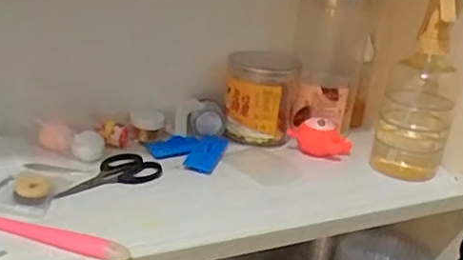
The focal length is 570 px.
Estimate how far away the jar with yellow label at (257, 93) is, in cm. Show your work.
Edge pixels: (261, 50), (261, 145)
Actual size across the line of sight ≈ 10.8 cm
Size in the image = 145 - 50 = 95 px
Depth = focal length * actual size / size in the image = 570 * 10.8 / 95 = 64.8 cm
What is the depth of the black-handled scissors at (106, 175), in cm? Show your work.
Edge pixels: (56, 194), (161, 175)
Actual size across the line of sight ≈ 10.2 cm
Size in the image = sqrt((161 - 56)^2 + (194 - 175)^2) = 107 px
Depth = focal length * actual size / size in the image = 570 * 10.2 / 107 = 54.3 cm
